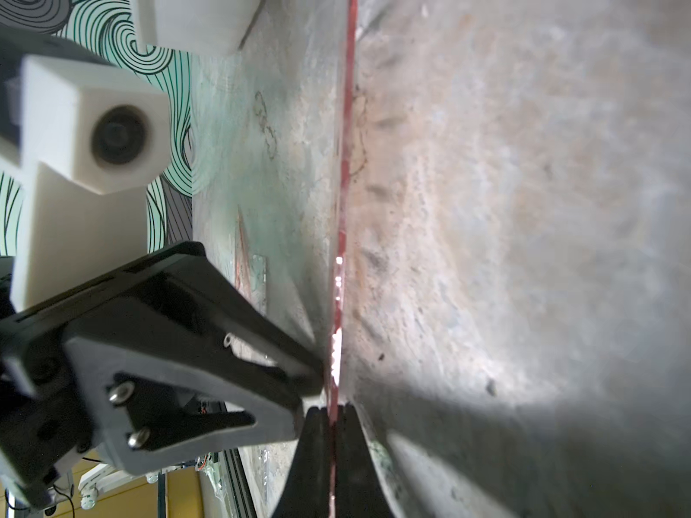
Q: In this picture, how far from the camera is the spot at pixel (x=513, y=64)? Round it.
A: 2 in
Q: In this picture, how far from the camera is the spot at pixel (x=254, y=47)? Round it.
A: 6 in
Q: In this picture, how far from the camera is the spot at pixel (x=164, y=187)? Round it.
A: 23 in
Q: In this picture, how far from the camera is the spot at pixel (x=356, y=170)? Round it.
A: 3 in
